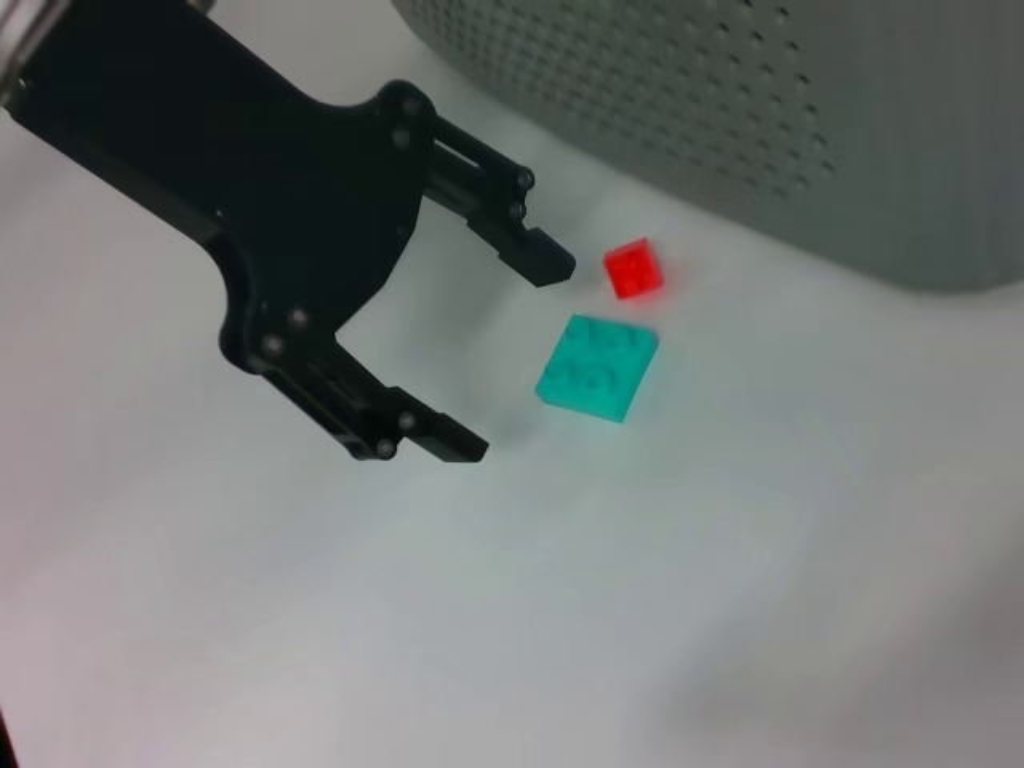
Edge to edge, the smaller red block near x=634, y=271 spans 1.7 centimeters.
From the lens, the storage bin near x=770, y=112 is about 24.7 centimeters away.
